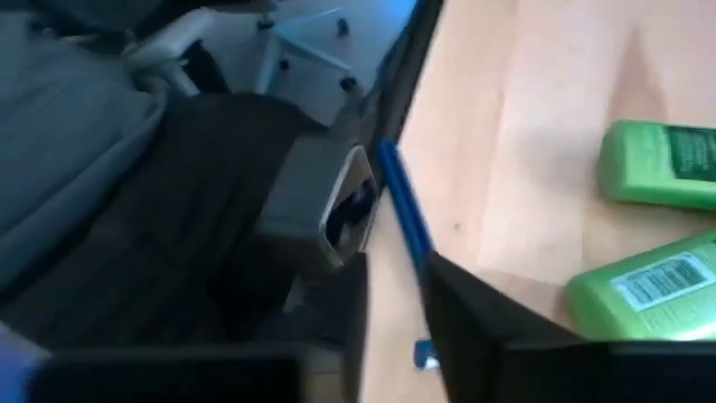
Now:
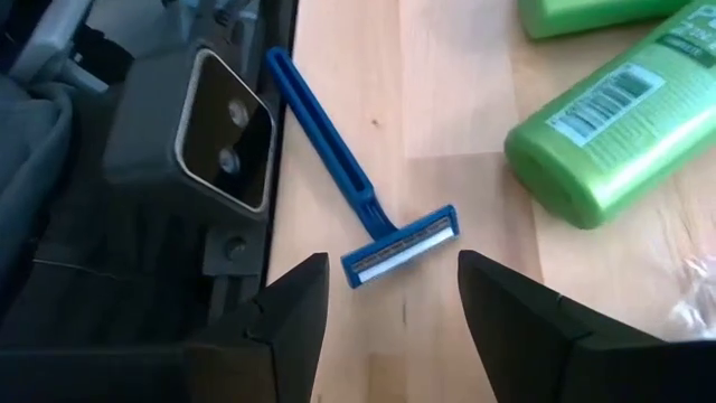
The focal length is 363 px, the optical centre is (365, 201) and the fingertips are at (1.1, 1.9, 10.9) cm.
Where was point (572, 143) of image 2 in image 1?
[628, 305]
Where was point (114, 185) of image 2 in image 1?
[259, 234]
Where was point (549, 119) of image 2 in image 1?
[613, 279]
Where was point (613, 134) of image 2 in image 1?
[666, 310]
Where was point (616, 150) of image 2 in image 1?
[665, 323]
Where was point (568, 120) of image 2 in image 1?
[629, 285]
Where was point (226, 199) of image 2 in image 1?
[336, 261]
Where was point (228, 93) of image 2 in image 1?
[359, 177]
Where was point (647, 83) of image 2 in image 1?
[701, 275]
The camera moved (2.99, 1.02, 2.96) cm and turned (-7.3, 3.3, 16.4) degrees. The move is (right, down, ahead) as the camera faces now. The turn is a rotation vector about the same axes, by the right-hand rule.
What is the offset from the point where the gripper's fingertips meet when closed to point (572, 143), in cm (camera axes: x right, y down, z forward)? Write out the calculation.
Same point in image 1: (628, 305)
Lens distortion: small
Without the rotation = (628, 305) rotated by (7.3, -3.3, -16.4) degrees = (605, 183)
Parallax in y = 183 - 143 = 40 px
Pixels from centre = 183 - 201 = -18 px
Depth = (focal length * move down - pixels from centre * move ahead) / parallax = (363 * 1.02 - (-18) * 2.96) / 40 = (370.26 - (-53.28)) / 40 = 423.54 / 40 = 10.6 cm
Right of the camera = (x - centre x) * depth / focal length = (572 - 365) * 10.6 / 363 = 6.0 cm
Down from the camera = (y - centre y) * depth / focal length = (143 - 201) * 10.6 / 363 = -1.7 cm
From the fingertips = (right, down, depth) - fingertips = (6.0, -1.7, 10.6) - (1.1, 1.9, 10.9) = (4.9, -3.6, -0.3) cm
If I closed now, would that point be between the fingertips? no
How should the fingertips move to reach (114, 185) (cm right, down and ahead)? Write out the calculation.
Same point in image 1: (259, 234)
Lens distortion: small
Without the rotation = (259, 234) rotated by (7.3, -3.3, -16.4) degrees = (244, 220)
Parallax in x = 244 - 114 = 130 px
Pixels from centre = 244 - 365 = -121 px
Depth = (focal length * move right - pixels from centre * move ahead) / parallax = (363 * 2.99 - (-121) * 2.96) / 130 = (1085.37 - (-358.16)) / 130 = 1443.53 / 130 = 11.1 cm
Right of the camera = (x - centre x) * depth / focal length = (114 - 365) * 11.1 / 363 = -7.7 cm
Down from the camera = (y - centre y) * depth / focal length = (185 - 201) * 11.1 / 363 = -0.5 cm
From the fingertips = (right, down, depth) - fingertips = (-7.7, -0.5, 11.1) - (1.1, 1.9, 10.9) = (-8.8, -2.4, 0.2) cm
If I closed now, would that point be between the fingertips? no
